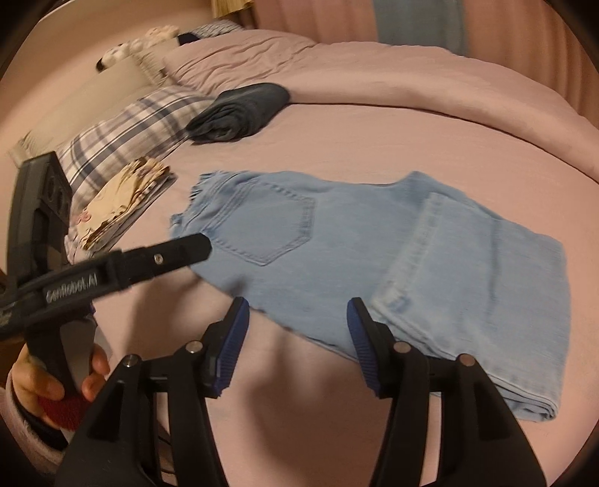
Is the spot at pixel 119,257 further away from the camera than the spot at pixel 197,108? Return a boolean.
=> False
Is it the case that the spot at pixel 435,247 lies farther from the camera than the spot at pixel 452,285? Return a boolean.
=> True
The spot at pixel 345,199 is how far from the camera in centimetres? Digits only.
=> 27.4
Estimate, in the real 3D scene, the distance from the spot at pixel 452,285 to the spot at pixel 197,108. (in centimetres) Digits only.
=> 77.5
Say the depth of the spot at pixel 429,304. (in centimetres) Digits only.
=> 18.0
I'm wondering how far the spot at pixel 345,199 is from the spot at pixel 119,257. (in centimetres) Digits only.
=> 24.3
